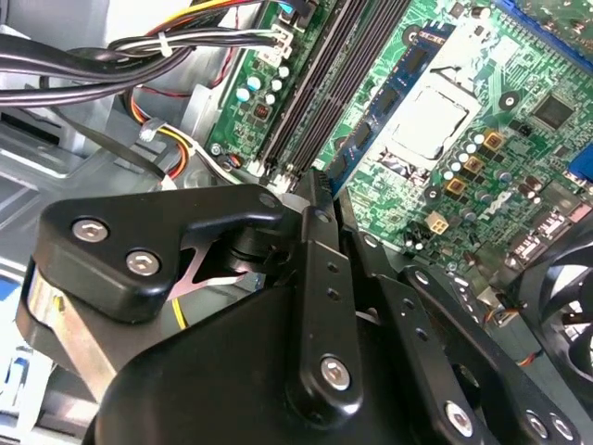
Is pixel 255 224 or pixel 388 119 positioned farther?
pixel 388 119

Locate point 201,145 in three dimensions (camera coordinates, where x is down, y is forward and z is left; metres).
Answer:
(-0.051, 0.251, 0.064)

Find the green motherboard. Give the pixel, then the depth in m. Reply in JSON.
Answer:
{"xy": [482, 121], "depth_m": 0.234}

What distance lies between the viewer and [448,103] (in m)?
0.224

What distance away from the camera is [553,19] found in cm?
17.7

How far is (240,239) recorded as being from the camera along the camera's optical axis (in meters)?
0.110

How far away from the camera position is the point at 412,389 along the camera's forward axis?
7.3 cm

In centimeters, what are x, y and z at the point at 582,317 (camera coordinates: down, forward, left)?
(5.4, 20.0, -15.8)

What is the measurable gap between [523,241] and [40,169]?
313 millimetres

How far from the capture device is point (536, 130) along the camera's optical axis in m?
0.237

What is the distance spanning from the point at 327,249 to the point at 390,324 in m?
0.026

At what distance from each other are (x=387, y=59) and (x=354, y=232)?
0.433 ft

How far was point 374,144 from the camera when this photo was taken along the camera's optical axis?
149 millimetres

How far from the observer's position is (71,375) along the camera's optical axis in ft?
0.610

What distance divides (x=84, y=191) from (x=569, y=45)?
0.858 feet

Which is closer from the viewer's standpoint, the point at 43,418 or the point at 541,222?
the point at 43,418

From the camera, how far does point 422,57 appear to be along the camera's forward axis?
141 mm

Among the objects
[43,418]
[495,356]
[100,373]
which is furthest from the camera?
[43,418]
